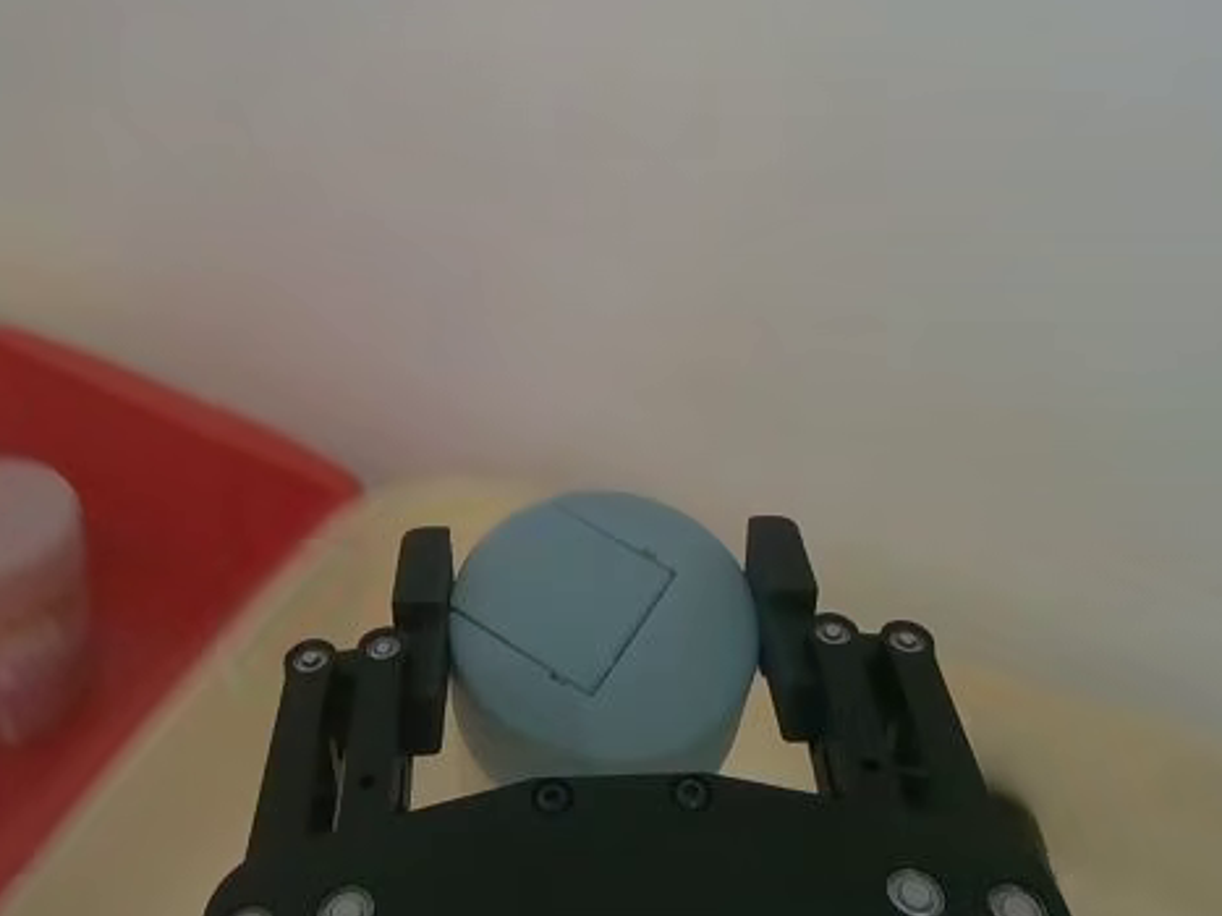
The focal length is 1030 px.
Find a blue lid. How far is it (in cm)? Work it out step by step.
Location: (579, 624)
Opposite edges: (451, 639), (754, 627)
Size in the image = sqrt((754 - 451)**2 + (639 - 627)**2) = 303 px
Actual size ~ 4.6 cm
Distance = focal length * actual size / size in the image = 1030 * 4.6 / 303 = 15.6 cm
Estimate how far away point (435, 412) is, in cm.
43.5
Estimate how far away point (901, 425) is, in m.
0.355
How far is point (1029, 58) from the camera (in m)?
0.288
